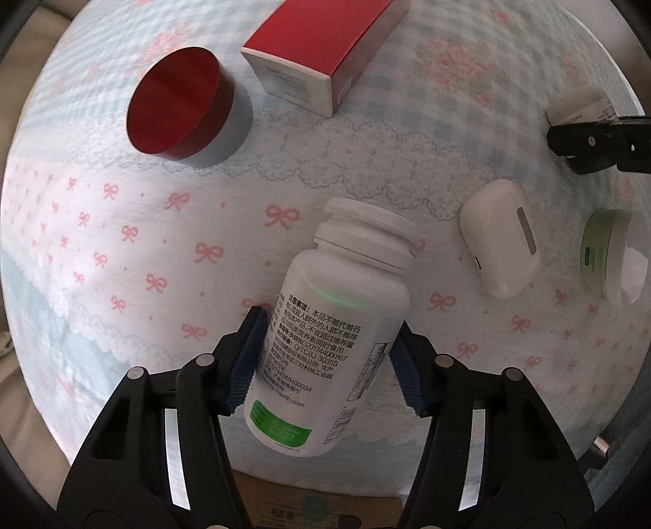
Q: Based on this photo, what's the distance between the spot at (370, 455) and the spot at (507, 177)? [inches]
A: About 7.5 inches apart.
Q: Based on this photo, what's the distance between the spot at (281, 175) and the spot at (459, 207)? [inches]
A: About 3.4 inches apart.
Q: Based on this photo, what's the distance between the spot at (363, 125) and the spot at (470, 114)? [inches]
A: About 2.3 inches apart.
